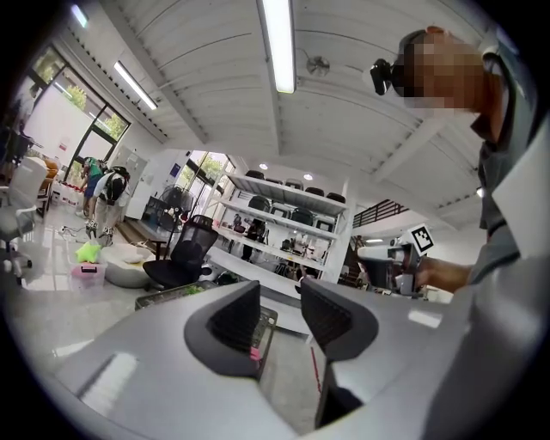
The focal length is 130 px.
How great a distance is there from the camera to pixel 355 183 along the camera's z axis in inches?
83.10

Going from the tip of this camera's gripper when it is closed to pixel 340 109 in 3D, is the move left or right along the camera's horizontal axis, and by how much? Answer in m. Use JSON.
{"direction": "right", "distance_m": 0.808}

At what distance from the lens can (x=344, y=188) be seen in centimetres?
226.8

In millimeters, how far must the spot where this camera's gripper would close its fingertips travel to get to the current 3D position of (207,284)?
1038

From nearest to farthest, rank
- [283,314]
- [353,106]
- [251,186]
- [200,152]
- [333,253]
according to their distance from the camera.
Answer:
[353,106]
[283,314]
[333,253]
[251,186]
[200,152]

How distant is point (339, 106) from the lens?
123.7 centimetres

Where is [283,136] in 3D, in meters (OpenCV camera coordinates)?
(0.114, -1.460, 2.108)

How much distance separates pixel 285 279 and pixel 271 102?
8.055 feet

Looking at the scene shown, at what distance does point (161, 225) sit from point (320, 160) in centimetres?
488.8

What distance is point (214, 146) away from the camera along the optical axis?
2684 millimetres

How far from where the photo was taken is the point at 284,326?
4.345ft

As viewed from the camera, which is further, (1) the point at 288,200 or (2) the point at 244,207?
(1) the point at 288,200

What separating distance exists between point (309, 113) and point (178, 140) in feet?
12.022

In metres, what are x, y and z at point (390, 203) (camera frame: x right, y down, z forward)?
(4.564, -0.561, 4.204)

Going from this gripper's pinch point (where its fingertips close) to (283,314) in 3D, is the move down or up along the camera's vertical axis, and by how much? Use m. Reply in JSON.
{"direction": "down", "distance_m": 1.337}

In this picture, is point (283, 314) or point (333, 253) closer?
point (283, 314)

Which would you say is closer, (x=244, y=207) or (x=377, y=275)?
(x=377, y=275)

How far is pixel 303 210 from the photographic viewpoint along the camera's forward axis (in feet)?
5.950

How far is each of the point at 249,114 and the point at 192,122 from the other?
137.9cm

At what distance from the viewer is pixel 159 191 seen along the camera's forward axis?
10.989ft

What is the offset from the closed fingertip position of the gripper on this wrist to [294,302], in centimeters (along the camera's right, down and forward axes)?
(29.0, 139.3, 185.4)

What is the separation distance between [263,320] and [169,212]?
495.6 cm

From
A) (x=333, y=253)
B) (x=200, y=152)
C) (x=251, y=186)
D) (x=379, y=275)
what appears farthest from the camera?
(x=200, y=152)

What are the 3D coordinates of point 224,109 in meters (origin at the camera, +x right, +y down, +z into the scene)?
(-0.899, -1.863, 1.765)

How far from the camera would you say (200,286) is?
31.18 inches

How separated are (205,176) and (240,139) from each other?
4286mm

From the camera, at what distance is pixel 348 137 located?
165.5 cm
